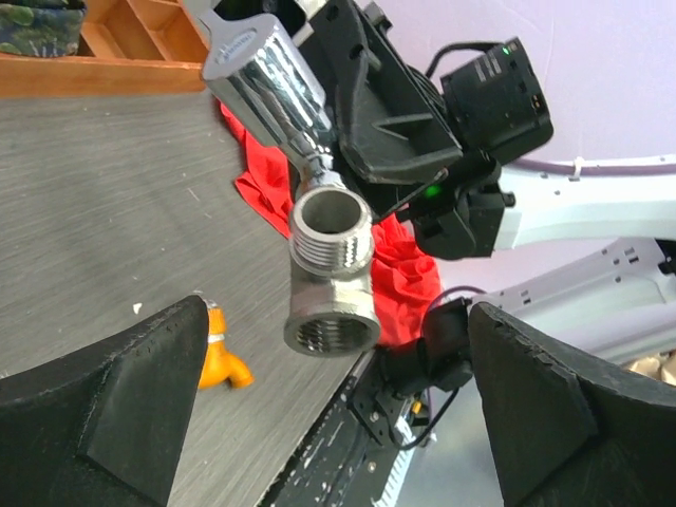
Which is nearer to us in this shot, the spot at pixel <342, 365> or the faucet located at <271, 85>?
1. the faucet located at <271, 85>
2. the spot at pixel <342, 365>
1. the faucet located at <271, 85>
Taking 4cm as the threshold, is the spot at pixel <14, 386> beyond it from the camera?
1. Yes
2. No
1. Yes
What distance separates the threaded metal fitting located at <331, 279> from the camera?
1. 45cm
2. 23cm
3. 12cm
3. 12cm
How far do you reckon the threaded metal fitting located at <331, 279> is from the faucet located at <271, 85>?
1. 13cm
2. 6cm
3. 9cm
2. 6cm
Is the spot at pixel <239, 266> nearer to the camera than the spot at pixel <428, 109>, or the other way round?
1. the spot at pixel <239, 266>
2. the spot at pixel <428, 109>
2. the spot at pixel <428, 109>
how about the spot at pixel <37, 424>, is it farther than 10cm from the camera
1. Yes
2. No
2. No
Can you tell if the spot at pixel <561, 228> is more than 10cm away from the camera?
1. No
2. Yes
2. Yes
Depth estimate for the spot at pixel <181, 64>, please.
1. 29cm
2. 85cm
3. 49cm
3. 49cm
